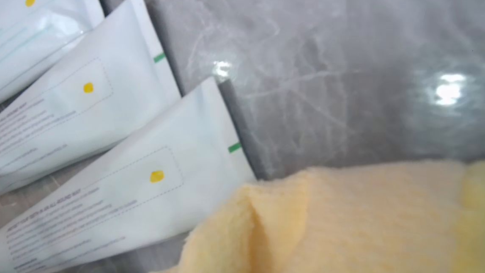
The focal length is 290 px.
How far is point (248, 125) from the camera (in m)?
0.104
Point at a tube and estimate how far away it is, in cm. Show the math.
Position in the image: (168, 175)
Edge pixels: (85, 169), (140, 246)
Apparent size = √((140 - 85)² + (246 - 169)²) = 95 px
Actual size ≈ 4.0 cm
Depth = focal length · actual size / apparent size = 290 · 4.0 / 95 = 12.2 cm
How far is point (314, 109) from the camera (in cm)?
9.2
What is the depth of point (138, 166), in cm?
11.6
